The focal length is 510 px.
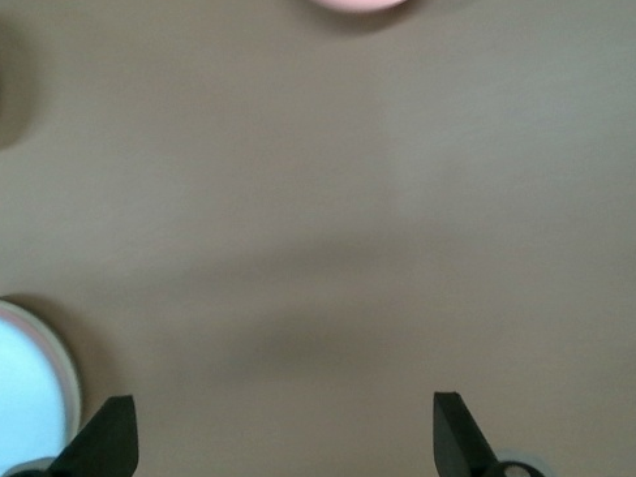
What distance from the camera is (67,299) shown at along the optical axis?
0.50 meters

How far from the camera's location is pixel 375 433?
0.46m

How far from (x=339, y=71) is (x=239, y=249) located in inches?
7.19

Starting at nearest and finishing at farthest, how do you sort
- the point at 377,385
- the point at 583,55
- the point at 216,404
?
1. the point at 583,55
2. the point at 377,385
3. the point at 216,404

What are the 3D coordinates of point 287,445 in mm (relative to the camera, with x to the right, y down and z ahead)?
(-28, 192, 476)

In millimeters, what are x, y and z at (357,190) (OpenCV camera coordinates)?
(35, -42, 438)

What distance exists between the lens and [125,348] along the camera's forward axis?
19.60 inches

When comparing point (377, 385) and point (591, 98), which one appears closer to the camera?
point (591, 98)

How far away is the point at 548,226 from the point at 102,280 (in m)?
0.41

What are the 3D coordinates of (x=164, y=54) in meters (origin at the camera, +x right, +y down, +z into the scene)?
(-0.141, -0.170, 0.458)

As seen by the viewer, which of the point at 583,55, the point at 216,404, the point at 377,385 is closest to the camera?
the point at 583,55

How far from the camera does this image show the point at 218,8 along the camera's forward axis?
443 mm

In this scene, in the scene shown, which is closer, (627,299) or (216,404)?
(627,299)

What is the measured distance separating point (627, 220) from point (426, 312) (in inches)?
6.92

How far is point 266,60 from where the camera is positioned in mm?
440

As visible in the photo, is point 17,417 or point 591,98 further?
point 17,417

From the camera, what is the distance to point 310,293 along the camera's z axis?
45.6 cm

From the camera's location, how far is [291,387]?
0.47m

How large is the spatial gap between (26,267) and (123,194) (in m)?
0.13

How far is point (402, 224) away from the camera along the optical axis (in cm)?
43.4

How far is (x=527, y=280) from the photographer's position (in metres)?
0.42

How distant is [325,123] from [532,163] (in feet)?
0.58

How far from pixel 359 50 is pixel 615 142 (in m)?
0.22
